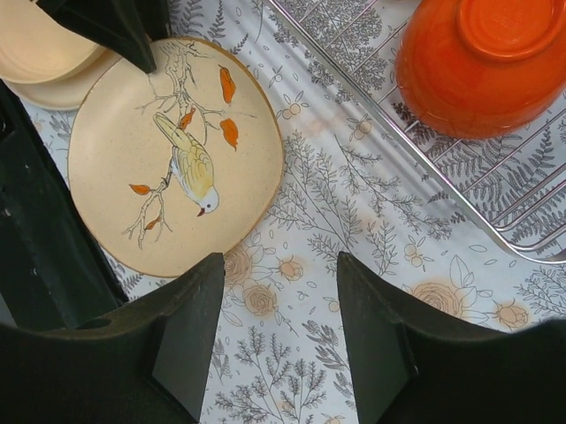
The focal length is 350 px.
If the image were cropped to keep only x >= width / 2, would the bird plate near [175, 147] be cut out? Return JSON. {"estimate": "yes"}
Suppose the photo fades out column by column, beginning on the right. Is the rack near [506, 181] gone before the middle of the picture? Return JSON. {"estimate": "yes"}
